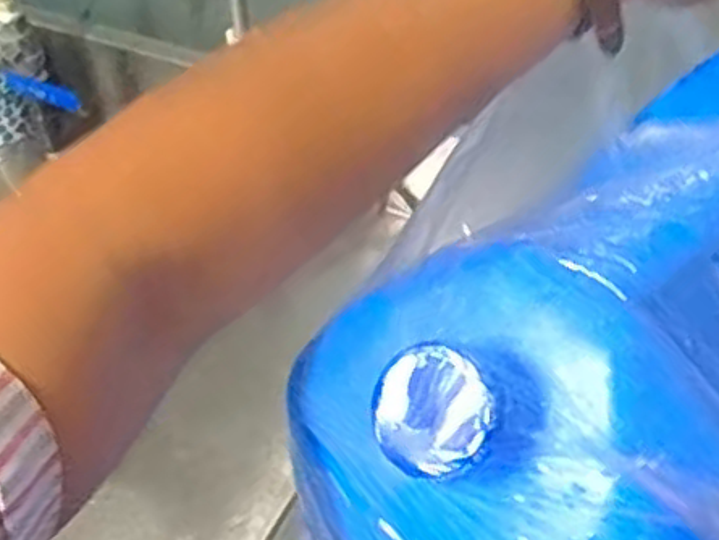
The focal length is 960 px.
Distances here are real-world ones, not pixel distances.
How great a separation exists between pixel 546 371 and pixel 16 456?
0.139m

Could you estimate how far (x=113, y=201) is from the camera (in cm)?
27.4

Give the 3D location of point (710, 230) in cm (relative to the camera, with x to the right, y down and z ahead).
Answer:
(10.7, -1.2, 30.0)

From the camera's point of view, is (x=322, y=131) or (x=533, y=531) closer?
(x=533, y=531)

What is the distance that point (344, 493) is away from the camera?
12.56 inches

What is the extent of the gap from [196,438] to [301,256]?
0.395 metres

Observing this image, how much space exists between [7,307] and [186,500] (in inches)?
17.33

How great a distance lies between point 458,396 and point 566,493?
0.040m

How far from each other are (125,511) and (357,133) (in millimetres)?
442

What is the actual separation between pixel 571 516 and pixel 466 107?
0.470 ft

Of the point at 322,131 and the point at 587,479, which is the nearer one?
the point at 587,479

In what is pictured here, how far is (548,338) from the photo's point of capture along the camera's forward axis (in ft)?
0.880

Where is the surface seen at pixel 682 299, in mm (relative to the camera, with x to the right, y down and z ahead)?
(93, 9, 283)

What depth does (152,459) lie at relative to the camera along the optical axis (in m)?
0.674

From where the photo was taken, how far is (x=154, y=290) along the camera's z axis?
0.911 feet

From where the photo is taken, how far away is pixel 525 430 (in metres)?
0.260

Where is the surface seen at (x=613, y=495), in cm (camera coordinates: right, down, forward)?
(6.8, 6.1, 26.3)

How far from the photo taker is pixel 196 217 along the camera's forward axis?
28.7cm

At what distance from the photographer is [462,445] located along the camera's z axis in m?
0.255

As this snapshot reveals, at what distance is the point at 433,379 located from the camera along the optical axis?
26.5 centimetres
